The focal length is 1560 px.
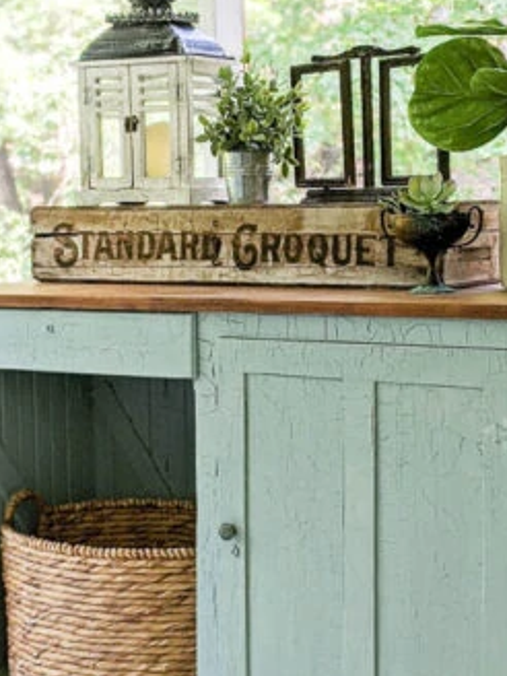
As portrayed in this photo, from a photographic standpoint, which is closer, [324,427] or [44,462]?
[324,427]

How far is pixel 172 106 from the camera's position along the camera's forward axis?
3.59 m

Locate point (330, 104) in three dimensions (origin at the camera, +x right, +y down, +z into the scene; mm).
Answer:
(201, -608, 4052)

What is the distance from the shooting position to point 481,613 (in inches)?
111

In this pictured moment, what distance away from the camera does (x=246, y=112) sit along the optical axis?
3.48 meters

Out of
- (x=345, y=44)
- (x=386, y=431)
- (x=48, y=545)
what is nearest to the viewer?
(x=386, y=431)

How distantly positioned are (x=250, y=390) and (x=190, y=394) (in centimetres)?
93

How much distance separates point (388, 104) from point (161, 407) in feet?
3.51

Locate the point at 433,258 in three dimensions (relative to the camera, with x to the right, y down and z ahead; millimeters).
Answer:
(349, -154, 3014)

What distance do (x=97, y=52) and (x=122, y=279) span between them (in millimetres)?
562

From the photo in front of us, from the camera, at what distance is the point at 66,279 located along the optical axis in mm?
3637

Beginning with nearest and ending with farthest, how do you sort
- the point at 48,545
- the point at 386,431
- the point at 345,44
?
the point at 386,431 < the point at 48,545 < the point at 345,44

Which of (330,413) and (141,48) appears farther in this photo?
(141,48)

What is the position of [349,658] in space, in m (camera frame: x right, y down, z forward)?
(0.18, 0.61, 2.99)

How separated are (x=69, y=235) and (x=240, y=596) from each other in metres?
0.99

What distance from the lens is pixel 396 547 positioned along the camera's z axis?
9.60 ft

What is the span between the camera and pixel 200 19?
14.0 feet

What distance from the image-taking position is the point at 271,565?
10.1 ft

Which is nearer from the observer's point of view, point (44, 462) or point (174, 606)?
point (174, 606)

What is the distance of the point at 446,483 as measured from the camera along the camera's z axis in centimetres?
286

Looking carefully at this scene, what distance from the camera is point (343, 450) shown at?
9.77 feet

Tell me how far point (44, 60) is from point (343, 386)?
7.98ft

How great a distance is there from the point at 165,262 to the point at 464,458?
3.09 ft
